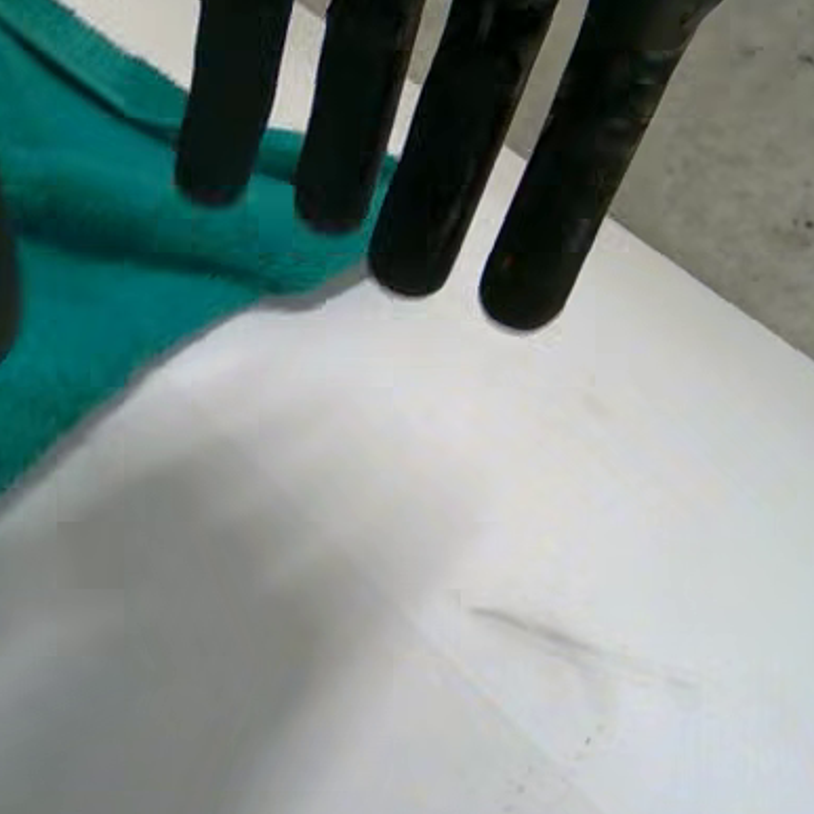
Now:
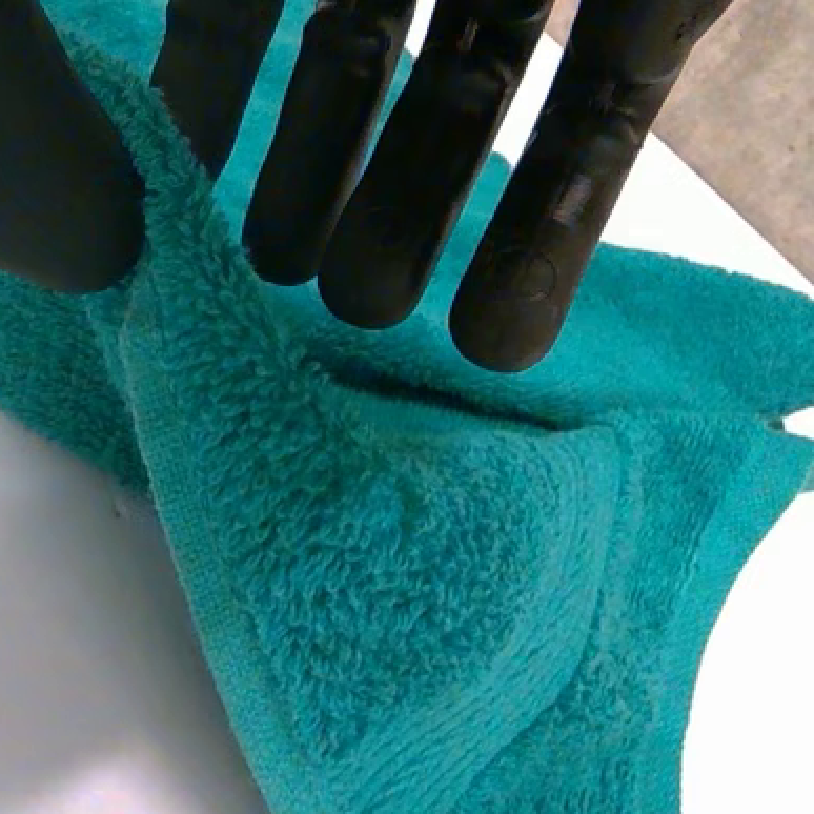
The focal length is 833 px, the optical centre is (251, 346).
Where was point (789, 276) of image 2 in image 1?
[692, 288]
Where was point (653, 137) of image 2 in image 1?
hidden
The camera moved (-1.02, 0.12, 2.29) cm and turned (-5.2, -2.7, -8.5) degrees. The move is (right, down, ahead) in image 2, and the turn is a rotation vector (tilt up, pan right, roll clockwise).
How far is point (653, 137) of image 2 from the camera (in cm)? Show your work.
In image 1: hidden, so can't triangulate
Depth: about 64.7 cm
